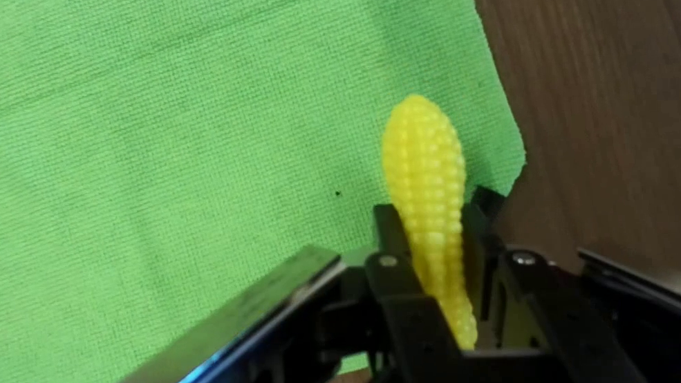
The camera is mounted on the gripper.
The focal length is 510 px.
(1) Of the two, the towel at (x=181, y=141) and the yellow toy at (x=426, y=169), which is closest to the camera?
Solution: yellow toy
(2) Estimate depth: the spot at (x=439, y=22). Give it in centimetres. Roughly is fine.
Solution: 19
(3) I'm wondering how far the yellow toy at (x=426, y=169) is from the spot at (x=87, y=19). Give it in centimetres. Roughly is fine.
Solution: 15
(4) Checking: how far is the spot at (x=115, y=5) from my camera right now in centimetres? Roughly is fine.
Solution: 20
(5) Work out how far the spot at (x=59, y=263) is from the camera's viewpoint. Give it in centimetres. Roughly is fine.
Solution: 21
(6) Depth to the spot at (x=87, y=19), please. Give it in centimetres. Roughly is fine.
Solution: 20
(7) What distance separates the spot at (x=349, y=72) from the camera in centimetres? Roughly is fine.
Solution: 20
